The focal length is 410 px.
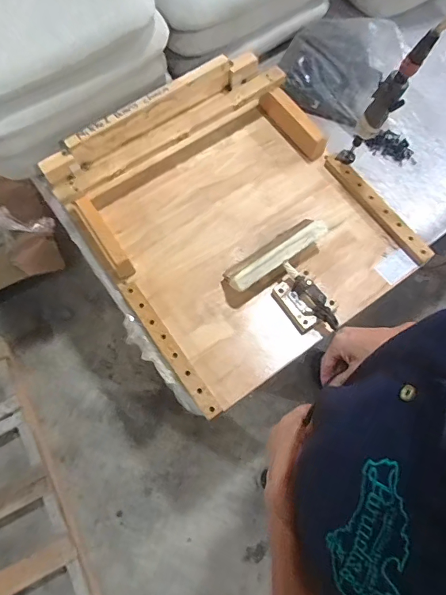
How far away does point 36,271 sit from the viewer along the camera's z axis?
61.56 inches

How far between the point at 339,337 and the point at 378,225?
358mm

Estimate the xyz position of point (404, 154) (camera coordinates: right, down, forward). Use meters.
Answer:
(0.407, -0.319, 0.918)

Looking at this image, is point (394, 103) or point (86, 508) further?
point (86, 508)

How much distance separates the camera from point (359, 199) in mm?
852

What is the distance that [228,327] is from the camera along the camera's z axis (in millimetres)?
784

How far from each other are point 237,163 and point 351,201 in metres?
0.252

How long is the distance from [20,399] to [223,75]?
1.185 metres

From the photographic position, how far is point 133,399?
1.485m

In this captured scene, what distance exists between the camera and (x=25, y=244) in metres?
1.568

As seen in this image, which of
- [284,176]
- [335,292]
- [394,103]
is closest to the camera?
[394,103]

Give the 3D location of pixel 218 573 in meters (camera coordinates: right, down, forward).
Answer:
(-0.013, 0.879, 1.293)

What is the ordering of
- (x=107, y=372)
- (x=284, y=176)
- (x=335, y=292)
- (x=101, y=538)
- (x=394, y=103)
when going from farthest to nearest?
(x=107, y=372), (x=101, y=538), (x=284, y=176), (x=335, y=292), (x=394, y=103)

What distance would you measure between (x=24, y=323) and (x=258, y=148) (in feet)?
3.769

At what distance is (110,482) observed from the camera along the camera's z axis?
1392 mm

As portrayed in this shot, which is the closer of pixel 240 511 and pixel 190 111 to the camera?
pixel 190 111

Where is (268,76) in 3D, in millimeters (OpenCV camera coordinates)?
(96, -465, 877)

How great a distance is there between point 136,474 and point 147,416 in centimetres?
19.2

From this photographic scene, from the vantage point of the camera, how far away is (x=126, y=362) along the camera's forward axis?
1.545 meters

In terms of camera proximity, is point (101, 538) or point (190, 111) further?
point (101, 538)

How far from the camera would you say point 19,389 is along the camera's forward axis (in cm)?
141.5

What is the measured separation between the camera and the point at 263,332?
2.593ft

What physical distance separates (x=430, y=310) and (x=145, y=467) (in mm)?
1176
